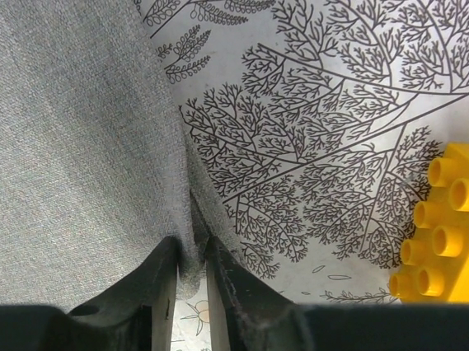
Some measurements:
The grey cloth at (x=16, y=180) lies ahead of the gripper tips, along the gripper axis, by 2.1 centimetres.
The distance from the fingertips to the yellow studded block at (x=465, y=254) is 9.3 centimetres.
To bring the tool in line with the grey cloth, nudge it left.
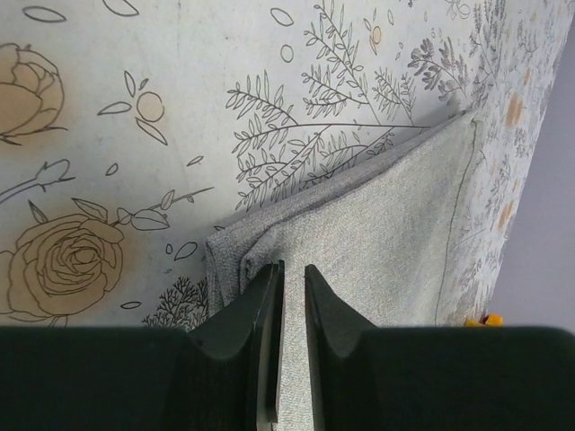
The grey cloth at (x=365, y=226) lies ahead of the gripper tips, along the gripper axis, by 4.3 centimetres.
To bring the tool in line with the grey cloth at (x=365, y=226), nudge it right.
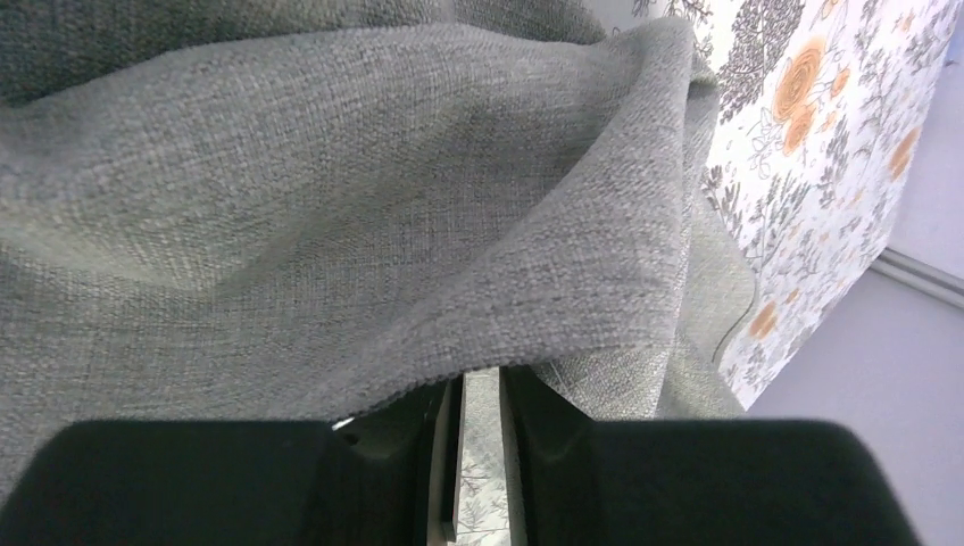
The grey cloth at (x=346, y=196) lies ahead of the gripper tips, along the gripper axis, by 1.7 centimetres.
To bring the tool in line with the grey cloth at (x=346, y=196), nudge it left.
